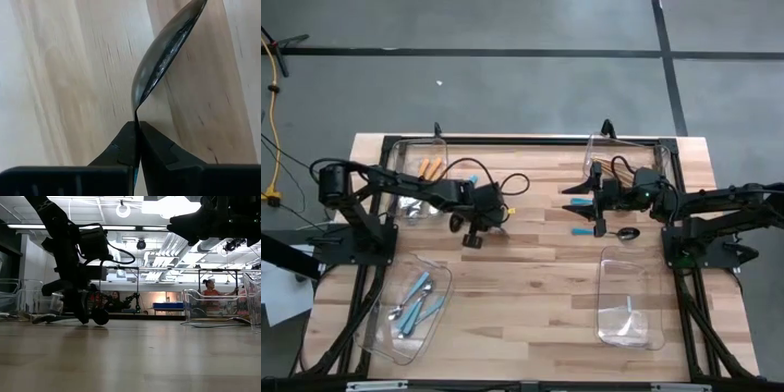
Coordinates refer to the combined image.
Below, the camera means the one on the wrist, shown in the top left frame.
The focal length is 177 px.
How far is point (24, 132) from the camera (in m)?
0.12
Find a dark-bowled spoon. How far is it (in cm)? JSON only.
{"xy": [164, 51], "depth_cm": 8.7}
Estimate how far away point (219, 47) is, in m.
0.11
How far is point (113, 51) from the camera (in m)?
0.11
